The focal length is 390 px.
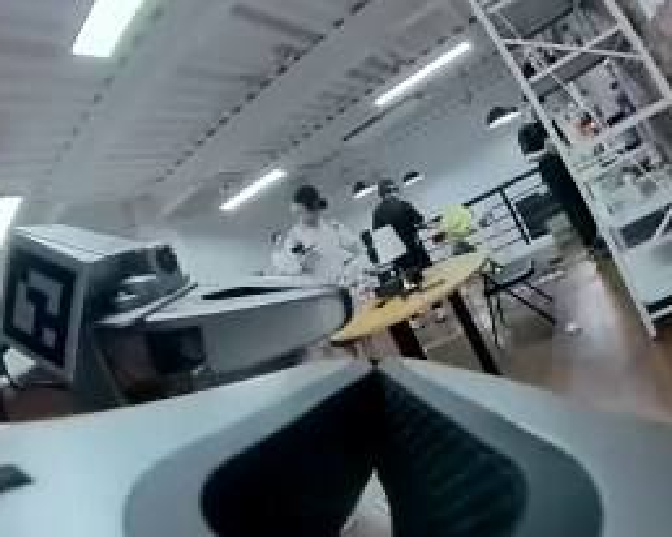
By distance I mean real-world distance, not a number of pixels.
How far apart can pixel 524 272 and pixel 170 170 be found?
416.9 centimetres

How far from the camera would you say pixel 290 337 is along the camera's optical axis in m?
0.197

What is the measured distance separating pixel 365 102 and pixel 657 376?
366.0cm

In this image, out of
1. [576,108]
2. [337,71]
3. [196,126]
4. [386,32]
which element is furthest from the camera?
[196,126]

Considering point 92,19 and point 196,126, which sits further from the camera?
point 196,126

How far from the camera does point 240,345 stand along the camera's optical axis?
19.5 centimetres

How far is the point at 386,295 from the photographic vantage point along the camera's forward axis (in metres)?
2.178

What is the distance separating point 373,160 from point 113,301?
441.5cm

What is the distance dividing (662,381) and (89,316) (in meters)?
1.891

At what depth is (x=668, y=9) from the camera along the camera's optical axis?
2.831 feet

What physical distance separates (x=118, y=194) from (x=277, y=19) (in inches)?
127.25

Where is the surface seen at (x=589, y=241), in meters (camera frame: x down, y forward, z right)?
(-0.141, 3.029, 2.196)

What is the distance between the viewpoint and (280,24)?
2.711 meters

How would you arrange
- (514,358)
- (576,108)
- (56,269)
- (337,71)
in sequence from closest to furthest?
(56,269), (576,108), (514,358), (337,71)

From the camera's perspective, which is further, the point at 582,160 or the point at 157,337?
the point at 582,160

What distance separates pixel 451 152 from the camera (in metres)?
3.955

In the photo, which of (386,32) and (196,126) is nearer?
(386,32)

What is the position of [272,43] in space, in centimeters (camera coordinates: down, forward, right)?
(-186.4, 293.1, -58.6)

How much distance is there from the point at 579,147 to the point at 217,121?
358.6 centimetres

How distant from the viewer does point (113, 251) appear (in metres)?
0.209

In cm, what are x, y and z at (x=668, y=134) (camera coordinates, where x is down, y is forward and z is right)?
(-65.6, 167.7, 189.0)

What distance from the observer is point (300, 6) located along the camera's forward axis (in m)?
2.562

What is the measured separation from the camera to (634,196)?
157.1 centimetres
